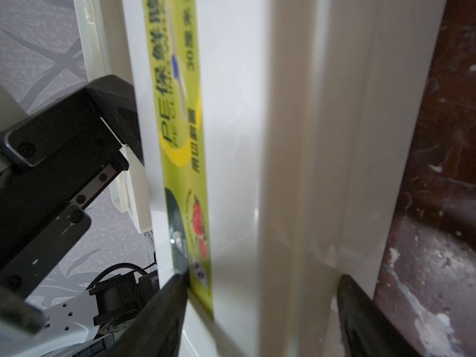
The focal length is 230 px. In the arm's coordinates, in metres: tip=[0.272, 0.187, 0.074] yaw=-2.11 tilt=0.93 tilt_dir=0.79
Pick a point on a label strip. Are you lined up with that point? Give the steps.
Label strip: pixel (179, 114)
Where the gripper would land, going straight down: (260, 283)
Offset right in the picture ≈ -0.005 m
Offset up in the picture ≈ 0.066 m
Picture right, in the arm's axes = (cos(yaw), sin(yaw)) = (cos(-2.11), sin(-2.11)) = (-0.513, -0.858)
Picture up, in the arm's axes = (-sin(yaw), cos(yaw)) = (0.858, -0.513)
Move = offset right × picture right + offset up × picture up = -0.005 × (-0.513, -0.858) + 0.066 × (0.858, -0.513) = (0.059, -0.030) m
Goal = tip + move = (0.272, 0.187) + (0.059, -0.030) = (0.331, 0.157) m
Length of the move = √(0.059² + (-0.030)²) = 0.066 m
Lined up (within 0.02 m)? 0.066 ≥ 0.02, so no
